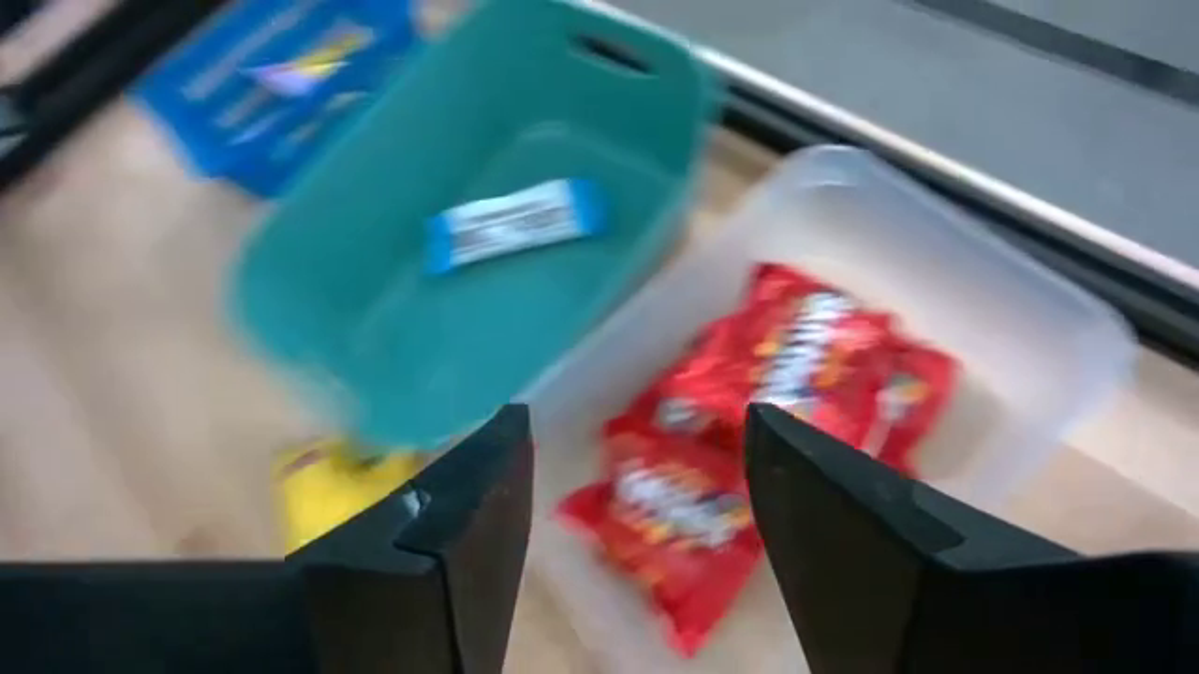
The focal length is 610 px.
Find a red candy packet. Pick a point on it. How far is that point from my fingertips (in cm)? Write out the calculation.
Where the fingertips would meet: at (654, 438), depth ≈ 10.9 cm
Red candy packet: at (664, 517), depth ≈ 23.3 cm
Ahead = object depth - fingertip depth = 23.3 - 10.9 = 12.4 cm
Right of the fingertips ≈ 1.6 cm
Down from the fingertips ≈ 5.2 cm
Total distance = √(ahead² + right² + down²) = √(12.4² + 1.6² + 5.2²) = 13.5 cm
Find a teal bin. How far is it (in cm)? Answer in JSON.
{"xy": [551, 94], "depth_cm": 32.6}
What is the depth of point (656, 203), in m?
0.31
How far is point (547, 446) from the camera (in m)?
0.25
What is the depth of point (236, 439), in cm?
31.8
